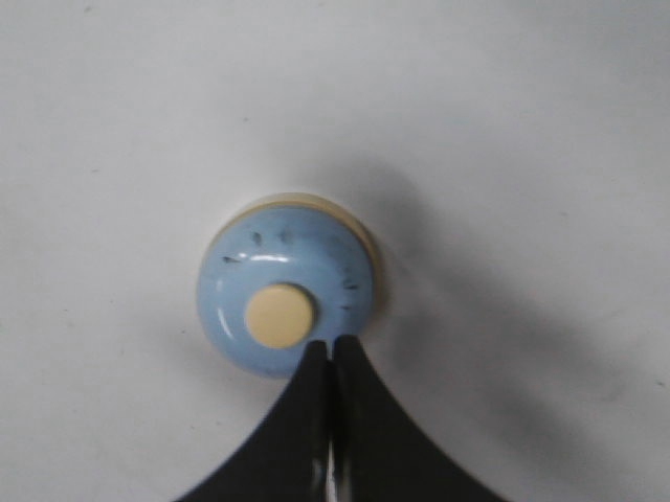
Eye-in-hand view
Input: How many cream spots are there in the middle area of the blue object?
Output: There is one cream spot on the blue object.
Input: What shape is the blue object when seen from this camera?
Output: It looks round.
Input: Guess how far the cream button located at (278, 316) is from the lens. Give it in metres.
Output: It's 0.148 meters away.
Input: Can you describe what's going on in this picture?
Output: A blue, button-like object with a cream centre sits on a pale grey surface with a few small specks. The dark tips of a gripper reach in from the bottom edge, close to the object. A soft shadow falls to the right of it.
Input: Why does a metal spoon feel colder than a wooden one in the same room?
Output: Metal conducts heat away from your hand faster than wood does.
